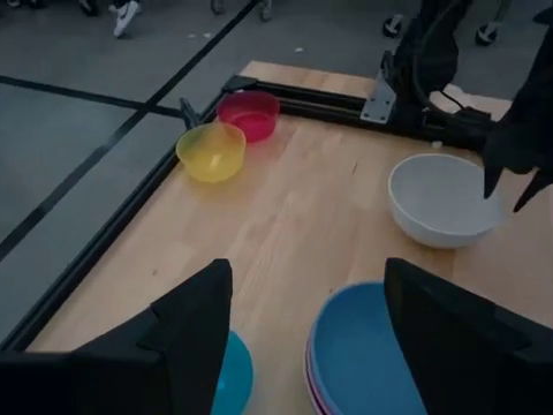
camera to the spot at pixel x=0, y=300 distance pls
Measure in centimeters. around 133 centimeters
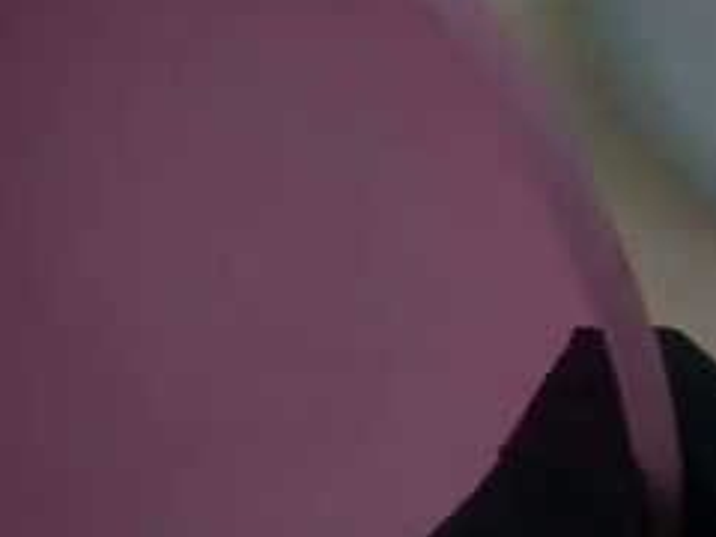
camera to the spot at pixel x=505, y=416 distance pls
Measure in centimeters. around 12 centimeters
